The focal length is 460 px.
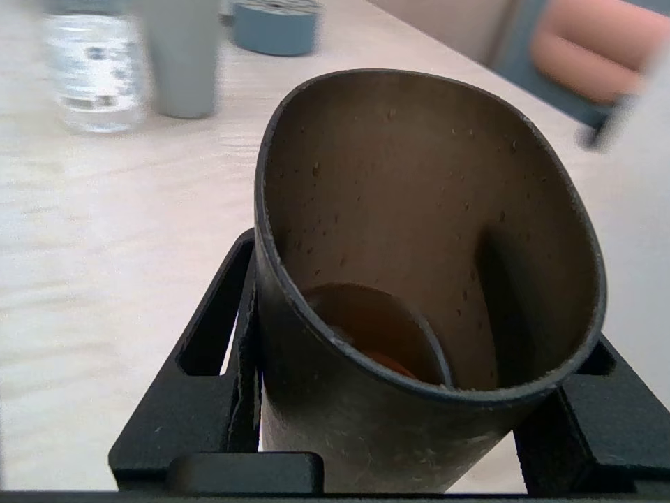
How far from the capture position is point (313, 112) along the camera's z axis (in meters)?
0.116

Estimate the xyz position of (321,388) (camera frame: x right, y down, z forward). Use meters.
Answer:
(-0.002, 0.025, 0.082)

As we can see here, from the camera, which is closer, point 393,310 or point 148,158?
point 393,310

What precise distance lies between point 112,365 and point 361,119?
0.192m

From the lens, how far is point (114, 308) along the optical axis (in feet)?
0.871

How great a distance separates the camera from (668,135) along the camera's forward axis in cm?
20.0

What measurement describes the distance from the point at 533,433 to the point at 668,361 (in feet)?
0.546

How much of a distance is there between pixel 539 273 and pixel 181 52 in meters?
0.402

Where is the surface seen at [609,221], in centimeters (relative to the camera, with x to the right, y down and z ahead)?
(13.9, -1.5, 22.9)

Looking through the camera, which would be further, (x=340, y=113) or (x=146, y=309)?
(x=146, y=309)

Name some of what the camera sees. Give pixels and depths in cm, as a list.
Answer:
- cup (423, 279): 15.2 cm

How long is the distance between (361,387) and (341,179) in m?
0.075

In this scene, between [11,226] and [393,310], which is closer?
[393,310]

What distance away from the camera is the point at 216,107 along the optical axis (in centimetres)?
45.7

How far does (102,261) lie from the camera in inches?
11.53

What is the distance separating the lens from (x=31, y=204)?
324 mm

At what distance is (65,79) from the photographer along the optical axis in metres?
0.388

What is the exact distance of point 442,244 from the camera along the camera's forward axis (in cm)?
14.2
